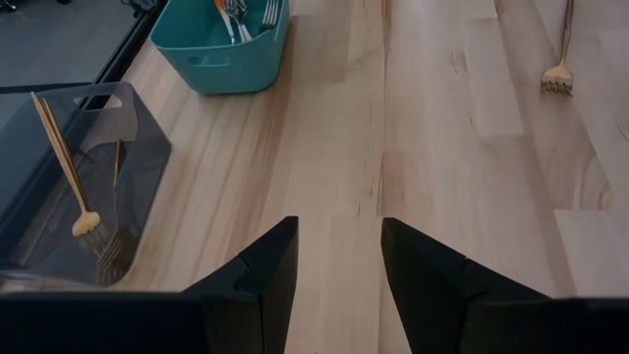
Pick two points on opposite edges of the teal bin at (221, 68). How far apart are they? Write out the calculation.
Real span ~ 14.5 cm
Edges: (156, 47), (282, 47)
Span in the image = 282 - 156 = 126 px
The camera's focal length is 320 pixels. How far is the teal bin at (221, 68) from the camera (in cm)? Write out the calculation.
Depth = focal length * real span / span in the image = 320 * 14.5 / 126 = 36.8 cm
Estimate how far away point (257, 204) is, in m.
0.31
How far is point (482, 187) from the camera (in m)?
0.28
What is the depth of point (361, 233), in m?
0.28
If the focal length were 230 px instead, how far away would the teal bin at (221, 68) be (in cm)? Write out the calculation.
Depth = focal length * real span / span in the image = 230 * 14.5 / 126 = 26.5 cm
